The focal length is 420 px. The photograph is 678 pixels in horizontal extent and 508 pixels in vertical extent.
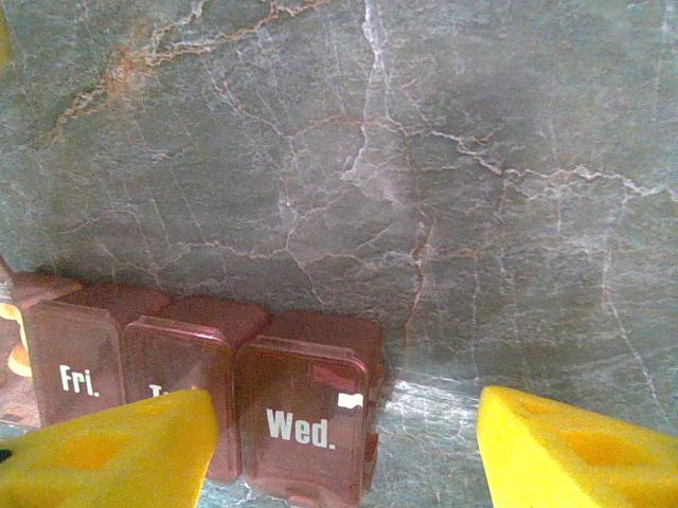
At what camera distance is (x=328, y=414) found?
0.274ft

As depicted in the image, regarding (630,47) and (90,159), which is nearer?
(630,47)

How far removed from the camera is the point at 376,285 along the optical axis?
99 mm

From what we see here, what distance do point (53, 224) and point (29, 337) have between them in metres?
0.035

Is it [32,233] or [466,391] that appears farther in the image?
[32,233]

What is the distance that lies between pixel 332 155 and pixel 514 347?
0.061m

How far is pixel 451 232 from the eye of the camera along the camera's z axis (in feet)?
0.302

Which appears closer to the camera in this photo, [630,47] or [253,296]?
[630,47]

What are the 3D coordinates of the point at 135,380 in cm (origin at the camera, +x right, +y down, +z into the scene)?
(-4.8, 3.0, 9.5)

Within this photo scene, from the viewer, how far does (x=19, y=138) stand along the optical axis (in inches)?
4.53

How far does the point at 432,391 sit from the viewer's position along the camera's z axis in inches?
4.03

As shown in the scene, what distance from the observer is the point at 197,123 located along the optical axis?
101 millimetres

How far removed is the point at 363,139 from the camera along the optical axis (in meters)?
0.092

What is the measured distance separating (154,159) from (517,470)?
0.107 m

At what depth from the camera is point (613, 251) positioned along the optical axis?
85 millimetres

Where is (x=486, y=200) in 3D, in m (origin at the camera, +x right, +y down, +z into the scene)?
(0.031, -0.011, 0.088)
